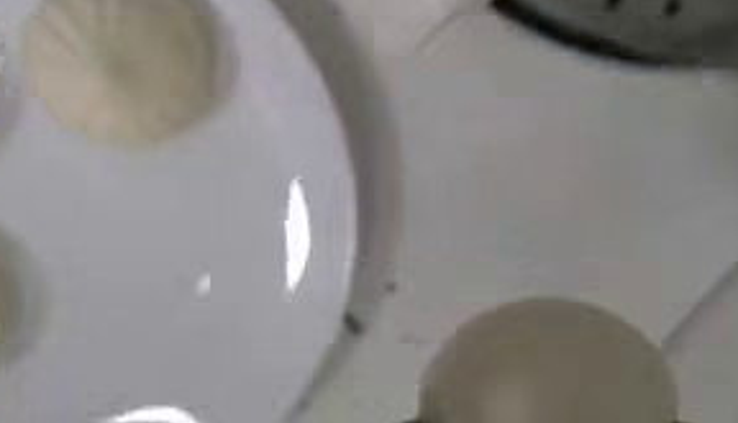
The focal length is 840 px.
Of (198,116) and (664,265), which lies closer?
(198,116)

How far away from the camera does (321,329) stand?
486 mm

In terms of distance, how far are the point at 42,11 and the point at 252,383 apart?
0.220m

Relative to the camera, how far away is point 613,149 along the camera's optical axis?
0.489 m

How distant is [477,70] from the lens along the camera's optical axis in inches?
18.50

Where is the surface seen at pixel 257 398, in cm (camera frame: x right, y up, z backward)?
(-6.2, -10.8, -49.4)

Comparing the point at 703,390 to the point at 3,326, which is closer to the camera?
the point at 3,326

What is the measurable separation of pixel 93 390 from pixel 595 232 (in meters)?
0.299

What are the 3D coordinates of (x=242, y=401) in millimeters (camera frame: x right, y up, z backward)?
(-70, -109, -494)

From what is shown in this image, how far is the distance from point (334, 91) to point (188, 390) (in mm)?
187

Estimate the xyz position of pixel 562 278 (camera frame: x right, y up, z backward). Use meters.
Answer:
(0.119, -0.041, -0.503)

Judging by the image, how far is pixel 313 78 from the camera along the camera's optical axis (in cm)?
44.7

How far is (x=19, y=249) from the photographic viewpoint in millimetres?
463

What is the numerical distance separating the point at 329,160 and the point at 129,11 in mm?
119

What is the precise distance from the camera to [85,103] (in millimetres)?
445

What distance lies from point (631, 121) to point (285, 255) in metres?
0.216

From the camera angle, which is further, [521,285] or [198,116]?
[521,285]

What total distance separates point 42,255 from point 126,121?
3.31 inches

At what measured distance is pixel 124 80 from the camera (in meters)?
0.442

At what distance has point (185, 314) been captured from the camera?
0.480 m

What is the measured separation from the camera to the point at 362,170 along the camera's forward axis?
0.477 meters
